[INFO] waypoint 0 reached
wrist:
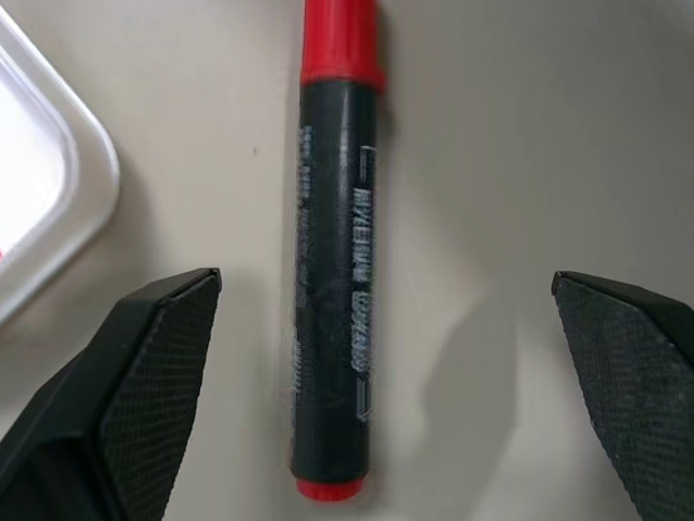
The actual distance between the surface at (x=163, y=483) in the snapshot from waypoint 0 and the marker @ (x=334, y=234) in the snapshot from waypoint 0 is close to 0.06 meters.
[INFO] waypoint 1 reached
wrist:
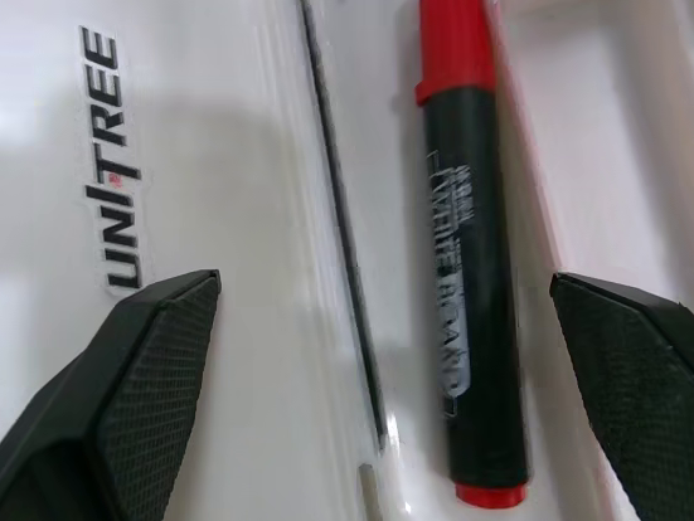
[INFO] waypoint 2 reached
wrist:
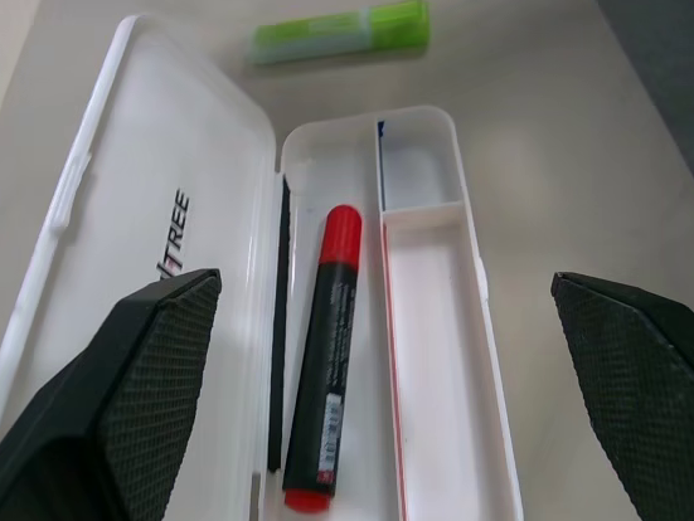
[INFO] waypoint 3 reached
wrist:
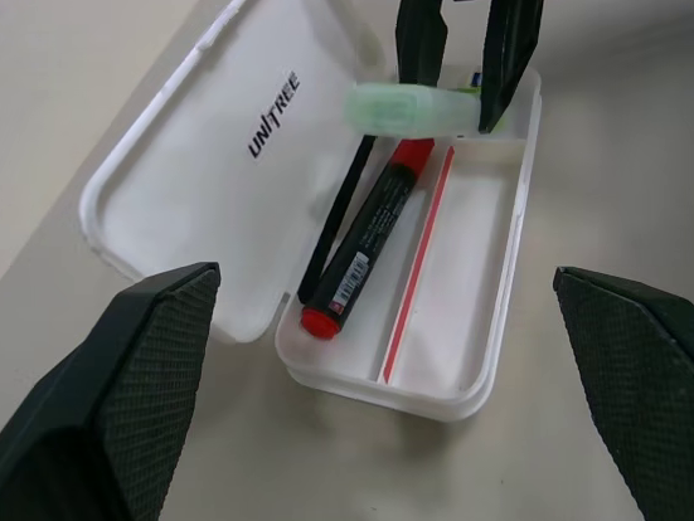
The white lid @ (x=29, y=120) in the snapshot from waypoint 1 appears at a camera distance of 0.09 meters.
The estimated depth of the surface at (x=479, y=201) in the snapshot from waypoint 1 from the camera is 0.11 meters.
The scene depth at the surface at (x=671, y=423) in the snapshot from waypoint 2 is 0.06 meters.
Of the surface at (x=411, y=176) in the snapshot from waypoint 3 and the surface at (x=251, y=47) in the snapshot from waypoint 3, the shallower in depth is the surface at (x=251, y=47) in the snapshot from waypoint 3.
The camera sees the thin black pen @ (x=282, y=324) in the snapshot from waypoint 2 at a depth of 0.21 meters.
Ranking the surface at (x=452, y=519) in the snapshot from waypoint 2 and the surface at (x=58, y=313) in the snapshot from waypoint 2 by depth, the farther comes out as the surface at (x=452, y=519) in the snapshot from waypoint 2.
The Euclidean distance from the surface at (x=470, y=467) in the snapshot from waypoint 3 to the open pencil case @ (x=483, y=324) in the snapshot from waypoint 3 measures 0.06 meters.
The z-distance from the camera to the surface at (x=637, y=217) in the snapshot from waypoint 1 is 0.11 meters.
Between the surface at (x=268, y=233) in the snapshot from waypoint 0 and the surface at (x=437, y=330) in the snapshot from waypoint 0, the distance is 0.05 meters.
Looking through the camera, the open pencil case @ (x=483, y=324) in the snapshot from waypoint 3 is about 0.20 meters away.
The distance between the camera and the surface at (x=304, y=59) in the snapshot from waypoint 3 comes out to 0.24 meters.
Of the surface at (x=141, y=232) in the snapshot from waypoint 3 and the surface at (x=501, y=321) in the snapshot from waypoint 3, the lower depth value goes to the surface at (x=141, y=232) in the snapshot from waypoint 3.
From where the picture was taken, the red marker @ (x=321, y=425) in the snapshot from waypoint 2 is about 0.18 meters away.
